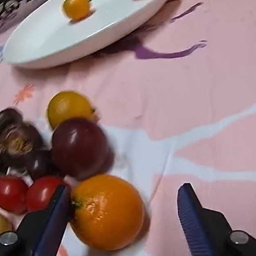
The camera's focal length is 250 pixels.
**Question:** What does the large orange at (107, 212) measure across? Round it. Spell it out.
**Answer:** four centimetres

